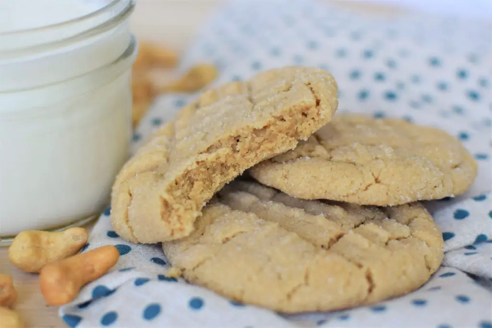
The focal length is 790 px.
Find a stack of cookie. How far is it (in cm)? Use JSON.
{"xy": [310, 202], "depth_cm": 22.0}
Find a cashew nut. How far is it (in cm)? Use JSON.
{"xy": [44, 247], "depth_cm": 21.6}
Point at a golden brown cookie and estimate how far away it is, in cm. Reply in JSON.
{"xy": [306, 249], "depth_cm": 19.7}
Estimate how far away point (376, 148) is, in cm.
22.4
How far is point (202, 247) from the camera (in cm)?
20.3
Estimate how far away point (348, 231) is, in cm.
20.4
